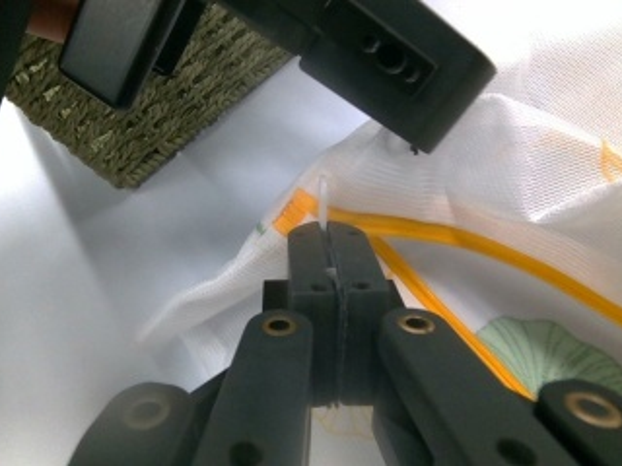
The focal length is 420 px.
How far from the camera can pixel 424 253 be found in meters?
0.157

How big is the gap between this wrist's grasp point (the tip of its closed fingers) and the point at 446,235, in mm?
65

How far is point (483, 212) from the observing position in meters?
0.151

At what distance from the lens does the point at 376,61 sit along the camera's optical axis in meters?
0.099

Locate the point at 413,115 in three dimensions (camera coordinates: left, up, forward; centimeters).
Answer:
(-2.4, 2.8, 10.3)

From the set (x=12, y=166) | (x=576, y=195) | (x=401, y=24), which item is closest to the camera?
(x=401, y=24)

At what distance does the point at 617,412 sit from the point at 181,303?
6.09 inches

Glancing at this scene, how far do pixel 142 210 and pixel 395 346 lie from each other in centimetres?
17.7

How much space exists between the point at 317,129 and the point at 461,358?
0.501 feet

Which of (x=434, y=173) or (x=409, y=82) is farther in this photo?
(x=434, y=173)

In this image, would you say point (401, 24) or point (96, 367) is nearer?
point (401, 24)

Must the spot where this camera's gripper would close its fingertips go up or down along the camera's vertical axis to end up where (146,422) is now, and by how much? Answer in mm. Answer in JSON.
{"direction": "down", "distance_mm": 18}

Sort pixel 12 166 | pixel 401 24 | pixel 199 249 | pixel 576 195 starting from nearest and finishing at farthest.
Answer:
pixel 401 24 → pixel 576 195 → pixel 199 249 → pixel 12 166

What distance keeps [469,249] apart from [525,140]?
4.8 centimetres

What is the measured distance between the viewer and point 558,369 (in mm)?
106

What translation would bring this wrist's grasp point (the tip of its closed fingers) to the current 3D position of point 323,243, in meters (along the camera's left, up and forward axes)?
(-0.001, 0.004, -0.010)

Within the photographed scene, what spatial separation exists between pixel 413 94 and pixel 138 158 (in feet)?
0.514

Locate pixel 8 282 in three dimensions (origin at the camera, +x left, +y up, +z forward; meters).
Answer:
(0.164, -0.027, 0.219)

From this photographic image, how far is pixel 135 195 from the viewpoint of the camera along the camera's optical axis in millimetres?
218

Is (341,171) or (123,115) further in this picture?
(123,115)

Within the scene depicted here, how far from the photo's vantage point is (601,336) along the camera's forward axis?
0.111 m

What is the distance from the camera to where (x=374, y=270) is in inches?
3.37

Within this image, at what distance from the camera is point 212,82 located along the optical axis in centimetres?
21.1

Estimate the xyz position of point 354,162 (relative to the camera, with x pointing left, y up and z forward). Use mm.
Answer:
(-16, 27, 160)

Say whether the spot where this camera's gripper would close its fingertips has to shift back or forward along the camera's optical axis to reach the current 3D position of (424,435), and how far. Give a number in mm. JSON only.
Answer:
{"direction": "back", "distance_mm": 56}

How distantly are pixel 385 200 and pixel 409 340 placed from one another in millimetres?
98

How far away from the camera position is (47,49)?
0.166 m
